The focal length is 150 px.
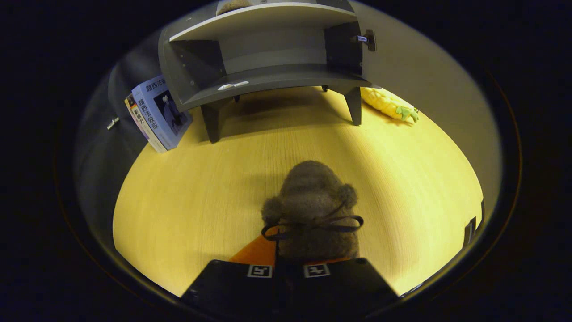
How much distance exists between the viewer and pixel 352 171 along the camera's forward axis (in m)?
0.21

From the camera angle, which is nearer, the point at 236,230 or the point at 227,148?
the point at 236,230

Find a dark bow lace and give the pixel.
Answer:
(353, 218)

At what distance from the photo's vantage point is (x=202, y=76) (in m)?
0.26

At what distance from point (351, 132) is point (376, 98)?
166 mm

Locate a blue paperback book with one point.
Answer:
(163, 114)

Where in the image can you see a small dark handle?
(369,40)

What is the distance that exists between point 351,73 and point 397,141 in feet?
0.64

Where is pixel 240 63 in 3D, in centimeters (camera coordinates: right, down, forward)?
(-17.3, -41.9, 36.8)

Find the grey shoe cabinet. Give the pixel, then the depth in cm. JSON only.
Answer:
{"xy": [268, 76], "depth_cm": 23.2}

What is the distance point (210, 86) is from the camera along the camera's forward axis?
0.27m

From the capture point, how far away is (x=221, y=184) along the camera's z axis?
0.22 metres

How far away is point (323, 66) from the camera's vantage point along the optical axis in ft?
0.98

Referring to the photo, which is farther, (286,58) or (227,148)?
(286,58)

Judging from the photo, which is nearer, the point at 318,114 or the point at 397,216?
the point at 397,216

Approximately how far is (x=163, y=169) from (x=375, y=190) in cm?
44.5

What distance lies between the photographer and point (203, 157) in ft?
0.90

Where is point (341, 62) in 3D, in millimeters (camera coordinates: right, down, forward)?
(136, -312, 270)

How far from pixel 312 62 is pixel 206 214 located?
0.56 m

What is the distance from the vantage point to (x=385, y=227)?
144 mm

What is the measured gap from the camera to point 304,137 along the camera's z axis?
0.28 meters
